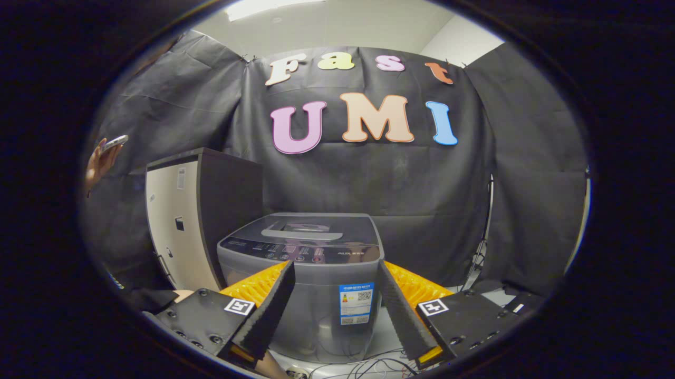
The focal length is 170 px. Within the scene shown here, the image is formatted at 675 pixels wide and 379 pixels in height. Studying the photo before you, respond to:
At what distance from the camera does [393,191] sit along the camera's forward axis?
74.9 centimetres

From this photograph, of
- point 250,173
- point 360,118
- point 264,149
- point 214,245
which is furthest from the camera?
point 264,149

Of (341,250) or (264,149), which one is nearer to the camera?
(341,250)

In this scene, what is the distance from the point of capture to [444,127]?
0.721 metres

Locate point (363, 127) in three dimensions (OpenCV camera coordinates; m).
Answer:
(0.098, -0.360, 0.722)

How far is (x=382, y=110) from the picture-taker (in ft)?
2.320

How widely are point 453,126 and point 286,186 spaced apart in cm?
96.2

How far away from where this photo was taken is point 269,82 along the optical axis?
76.1cm

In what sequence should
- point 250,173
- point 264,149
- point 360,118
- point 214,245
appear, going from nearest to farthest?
point 214,245
point 250,173
point 360,118
point 264,149

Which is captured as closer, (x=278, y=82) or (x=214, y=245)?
(x=214, y=245)

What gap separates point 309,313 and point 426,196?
71.8cm

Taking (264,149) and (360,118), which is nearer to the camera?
(360,118)

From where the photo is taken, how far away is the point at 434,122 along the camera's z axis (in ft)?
2.374

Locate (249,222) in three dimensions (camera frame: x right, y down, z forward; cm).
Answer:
(-29.6, 9.8, 49.5)

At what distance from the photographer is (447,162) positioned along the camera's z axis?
73.1 centimetres

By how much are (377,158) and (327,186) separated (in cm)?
26.5

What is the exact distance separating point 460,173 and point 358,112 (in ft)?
1.996

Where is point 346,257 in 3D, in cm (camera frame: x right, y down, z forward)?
(1.0, 13.3, 30.7)

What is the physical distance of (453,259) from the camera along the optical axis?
779 millimetres

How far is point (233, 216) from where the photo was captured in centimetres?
40.6

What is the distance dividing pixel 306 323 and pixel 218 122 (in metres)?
1.004

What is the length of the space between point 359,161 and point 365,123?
20.3 centimetres

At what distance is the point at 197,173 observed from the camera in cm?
26.7
